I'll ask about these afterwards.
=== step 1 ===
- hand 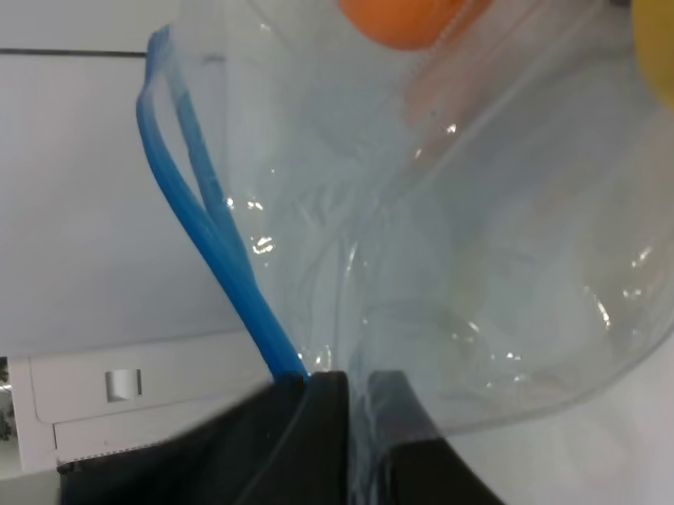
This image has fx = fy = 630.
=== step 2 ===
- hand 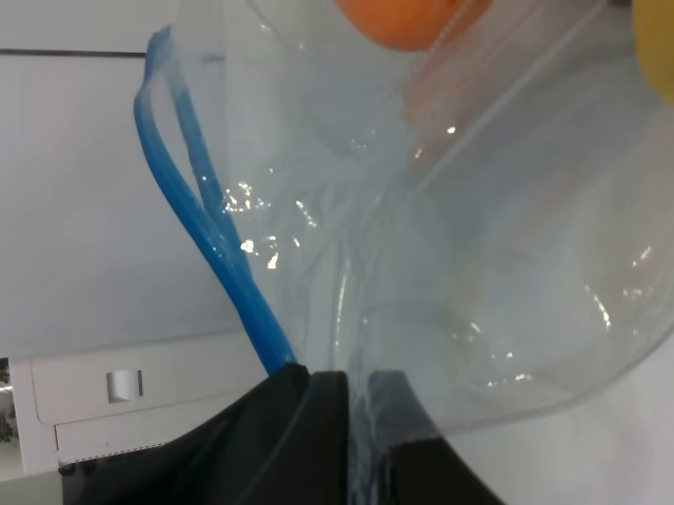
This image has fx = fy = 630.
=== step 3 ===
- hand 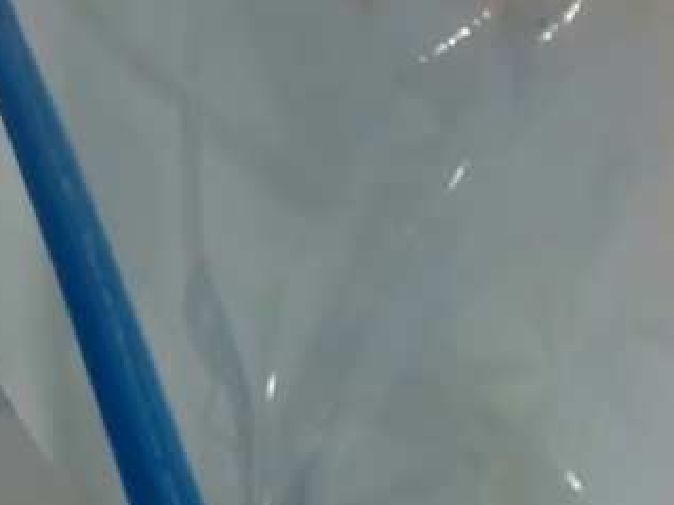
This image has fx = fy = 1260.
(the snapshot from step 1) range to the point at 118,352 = 1032 mm
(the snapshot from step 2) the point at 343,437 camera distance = 94 mm
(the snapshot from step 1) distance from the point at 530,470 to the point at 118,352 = 835 mm
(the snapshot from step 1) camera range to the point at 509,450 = 347 mm
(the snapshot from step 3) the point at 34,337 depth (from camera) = 783 mm
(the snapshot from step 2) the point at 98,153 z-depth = 741 mm
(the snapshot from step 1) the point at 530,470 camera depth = 331 mm
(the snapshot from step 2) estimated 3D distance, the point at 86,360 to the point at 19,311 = 199 mm
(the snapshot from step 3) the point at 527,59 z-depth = 321 mm
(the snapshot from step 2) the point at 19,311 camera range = 850 mm
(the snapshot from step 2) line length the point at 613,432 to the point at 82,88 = 623 mm
